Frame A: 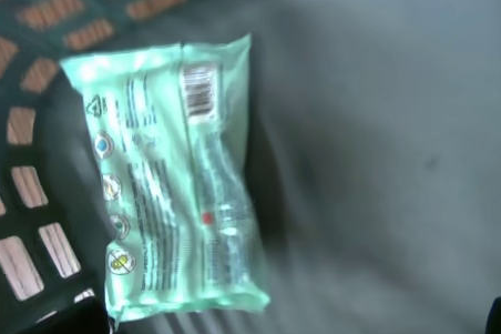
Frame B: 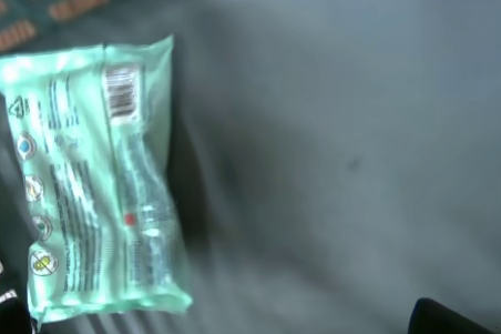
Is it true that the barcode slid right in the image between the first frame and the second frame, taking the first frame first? No
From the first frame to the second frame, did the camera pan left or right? Right
